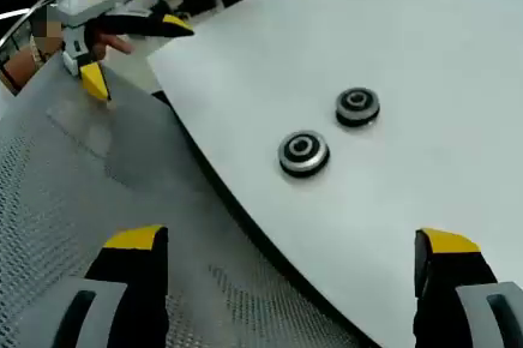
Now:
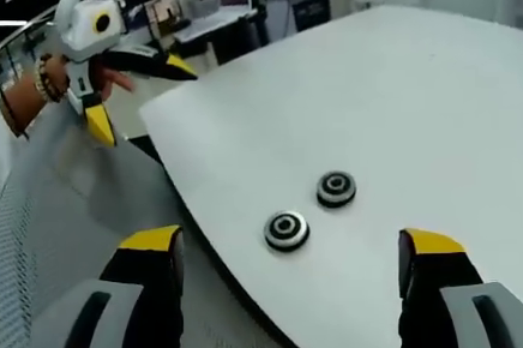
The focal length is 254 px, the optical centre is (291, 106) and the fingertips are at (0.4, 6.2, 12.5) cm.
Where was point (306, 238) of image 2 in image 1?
[325, 160]
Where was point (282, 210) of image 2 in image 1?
[298, 130]
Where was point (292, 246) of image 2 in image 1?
[308, 171]
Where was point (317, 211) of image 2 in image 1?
[336, 131]
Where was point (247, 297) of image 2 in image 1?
[264, 237]
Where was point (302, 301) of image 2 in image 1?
[323, 236]
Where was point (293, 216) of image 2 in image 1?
[310, 136]
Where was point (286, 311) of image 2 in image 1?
[304, 250]
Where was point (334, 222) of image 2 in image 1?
[354, 143]
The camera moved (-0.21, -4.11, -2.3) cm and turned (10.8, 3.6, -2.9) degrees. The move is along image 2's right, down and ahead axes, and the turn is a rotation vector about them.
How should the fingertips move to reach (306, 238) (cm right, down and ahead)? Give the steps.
Match in image 1: (325, 160)
Lens distortion: too large to triangulate
Depth by eye ≈ 22.5 cm
Right of the camera ≈ 1.4 cm
Down from the camera ≈ 12.9 cm
Offset = (right, down, depth) - fingertips = (1.4, 12.9, 22.5) - (0.4, 6.2, 12.5) = (1.0, 6.7, 10.0) cm
Is that point where the fingertips would close? no
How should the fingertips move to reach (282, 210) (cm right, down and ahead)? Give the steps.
Match in image 1: (298, 130)
Lens distortion: too large to triangulate
Depth by eye ≈ 24.6 cm
Right of the camera ≈ -1.0 cm
Down from the camera ≈ 10.7 cm
Offset = (right, down, depth) - fingertips = (-1.0, 10.7, 24.6) - (0.4, 6.2, 12.5) = (-1.4, 4.5, 12.1) cm
Is that point where the fingertips would close? no
